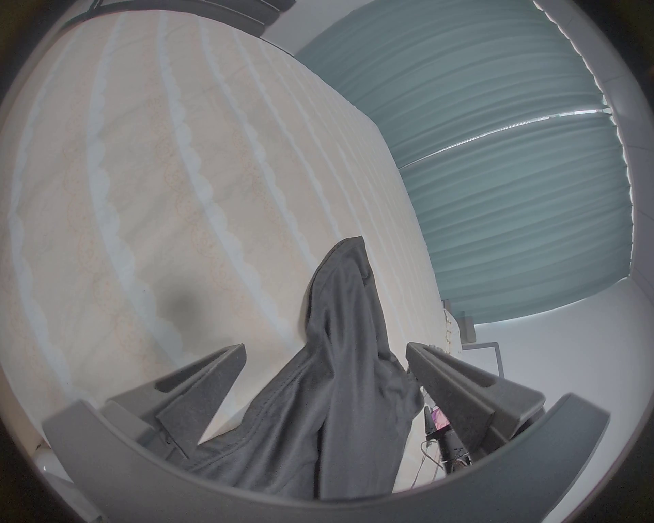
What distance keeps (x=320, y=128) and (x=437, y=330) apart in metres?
1.00

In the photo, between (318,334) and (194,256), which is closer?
(194,256)

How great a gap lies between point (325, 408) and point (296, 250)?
16.6cm

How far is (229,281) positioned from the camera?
0.406 ft

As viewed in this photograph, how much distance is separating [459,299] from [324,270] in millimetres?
1876

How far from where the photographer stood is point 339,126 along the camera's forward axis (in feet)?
1.28

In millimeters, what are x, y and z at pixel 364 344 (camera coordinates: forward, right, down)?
(225, 52, 114)

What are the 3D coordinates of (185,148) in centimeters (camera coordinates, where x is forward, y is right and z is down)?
(10.8, -11.9, -9.5)

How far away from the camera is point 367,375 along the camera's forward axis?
0.685 ft

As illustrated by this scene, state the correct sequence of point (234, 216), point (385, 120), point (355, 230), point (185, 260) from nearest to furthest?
point (185, 260) < point (234, 216) < point (355, 230) < point (385, 120)

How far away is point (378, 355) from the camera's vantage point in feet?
0.80

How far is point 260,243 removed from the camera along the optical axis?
0.501 feet

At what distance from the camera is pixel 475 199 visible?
1.08 metres

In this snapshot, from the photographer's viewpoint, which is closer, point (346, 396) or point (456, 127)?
point (346, 396)

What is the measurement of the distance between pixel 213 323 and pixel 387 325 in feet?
0.97

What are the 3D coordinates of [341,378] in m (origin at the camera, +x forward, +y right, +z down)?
(0.178, 0.017, 0.133)

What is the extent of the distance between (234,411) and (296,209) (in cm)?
20.2

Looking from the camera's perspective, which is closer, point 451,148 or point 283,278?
point 283,278

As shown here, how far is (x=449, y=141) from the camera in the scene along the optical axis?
100.3 cm

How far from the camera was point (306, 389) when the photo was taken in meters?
0.14

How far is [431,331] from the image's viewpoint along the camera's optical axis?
0.66 metres

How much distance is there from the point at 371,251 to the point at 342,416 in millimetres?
268

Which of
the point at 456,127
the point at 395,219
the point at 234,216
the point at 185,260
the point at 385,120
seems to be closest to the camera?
the point at 185,260
